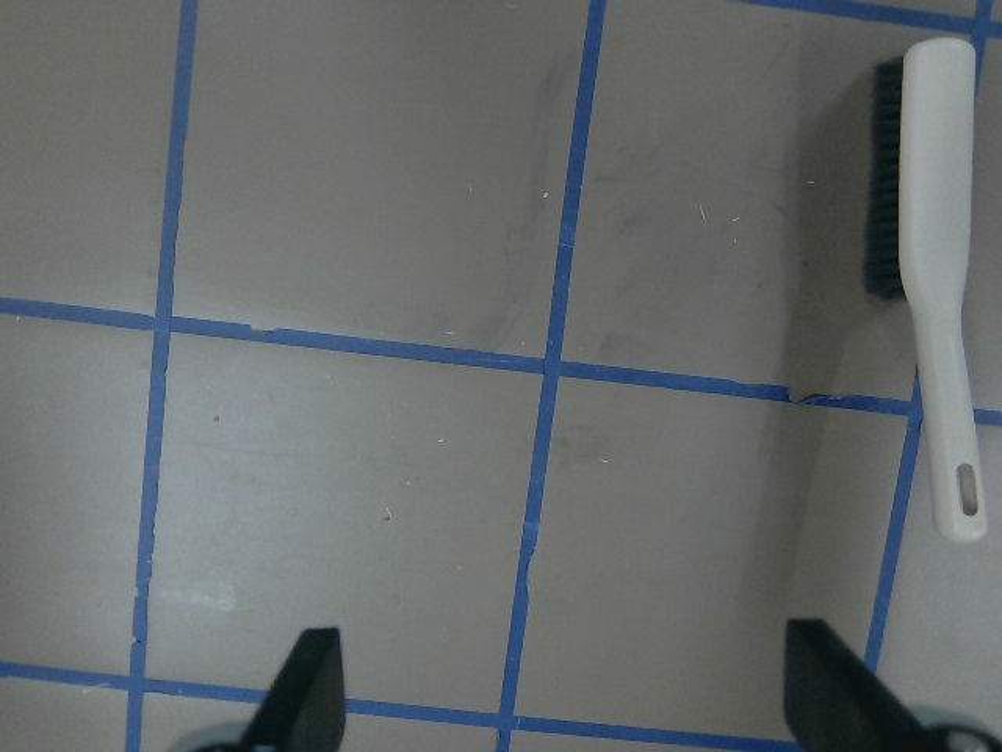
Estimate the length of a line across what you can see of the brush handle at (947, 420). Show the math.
Physical size ~ 12.4 cm
Opposite edges: (934, 315), (963, 541)
Apparent size = sqrt((963 - 934)**2 + (541 - 315)**2) = 228 px
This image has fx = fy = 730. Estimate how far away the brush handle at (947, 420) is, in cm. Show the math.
Distance = focal length * physical size / apparent size = 730 * 12.4 / 228 = 39.7 cm
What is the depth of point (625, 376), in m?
0.464
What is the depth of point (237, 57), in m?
0.436
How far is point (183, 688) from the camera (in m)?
0.481
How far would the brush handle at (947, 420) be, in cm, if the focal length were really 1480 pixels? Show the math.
Distance = focal length * physical size / apparent size = 1480 * 12.4 / 228 = 80.5 cm
